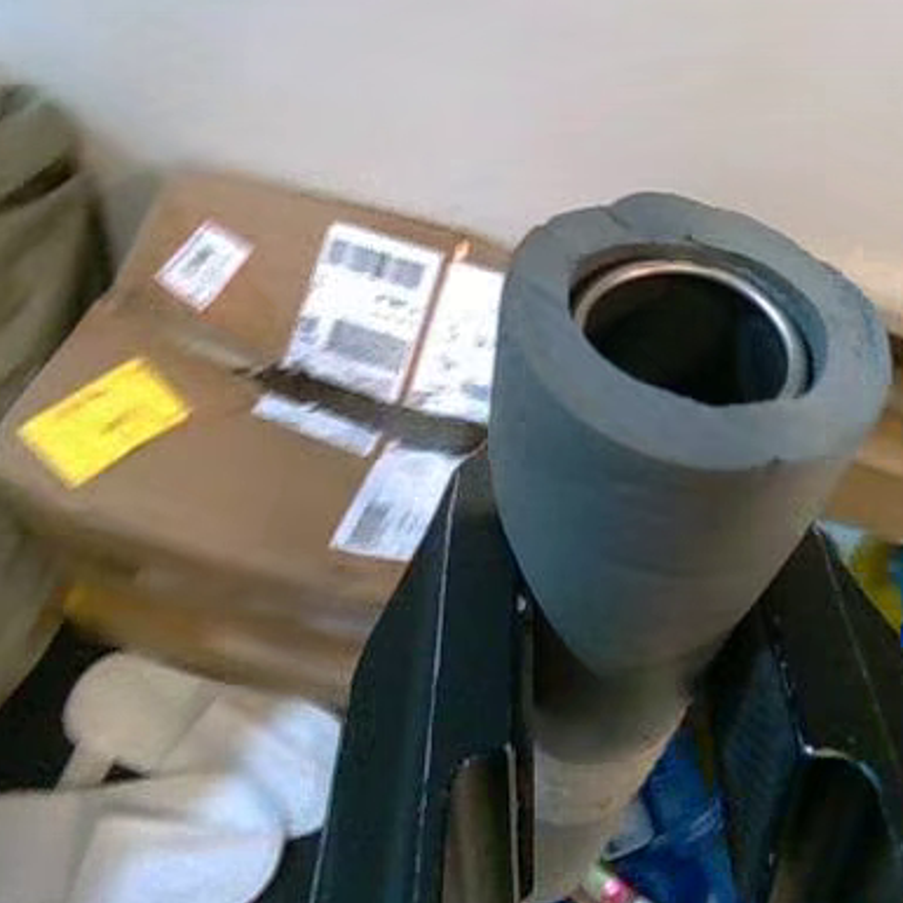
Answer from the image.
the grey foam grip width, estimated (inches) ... 1.0
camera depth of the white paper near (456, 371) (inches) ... 29.8
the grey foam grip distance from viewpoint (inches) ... 2.4
